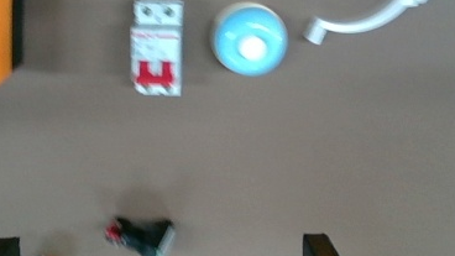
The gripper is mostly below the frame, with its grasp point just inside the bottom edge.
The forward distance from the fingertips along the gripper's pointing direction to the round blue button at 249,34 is 0.24 m.
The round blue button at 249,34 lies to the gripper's right.
